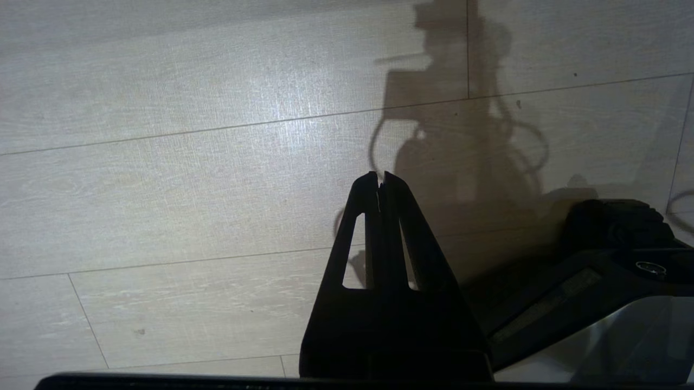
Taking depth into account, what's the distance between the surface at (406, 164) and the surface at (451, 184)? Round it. 3 in
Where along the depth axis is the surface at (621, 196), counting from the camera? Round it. 20 in
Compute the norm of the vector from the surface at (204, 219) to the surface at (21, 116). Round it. 11 in
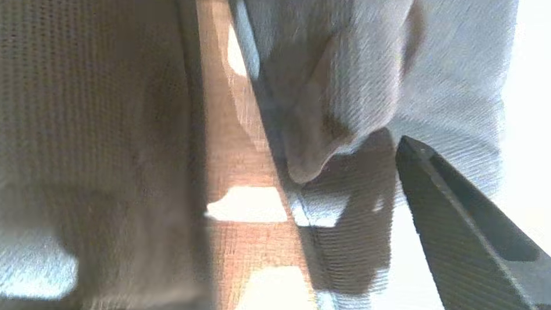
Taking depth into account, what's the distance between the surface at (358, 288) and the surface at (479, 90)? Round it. 3 in
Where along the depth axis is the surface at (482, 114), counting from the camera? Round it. 6 in
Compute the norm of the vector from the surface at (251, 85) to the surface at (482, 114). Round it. 3 in
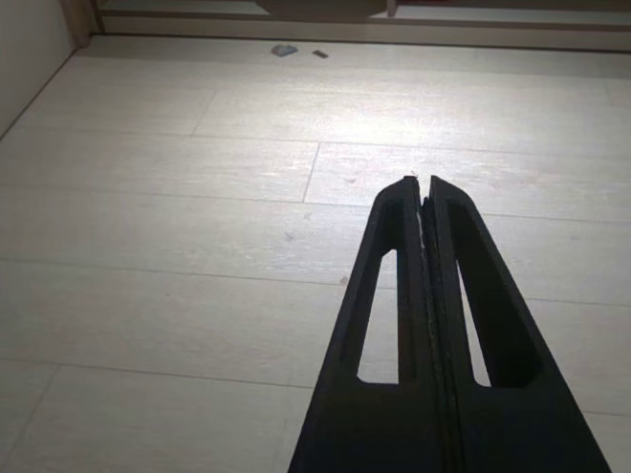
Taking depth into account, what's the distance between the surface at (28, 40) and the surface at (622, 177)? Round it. 53 in
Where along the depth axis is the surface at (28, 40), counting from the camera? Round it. 58 in
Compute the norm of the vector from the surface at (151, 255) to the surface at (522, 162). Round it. 29 in
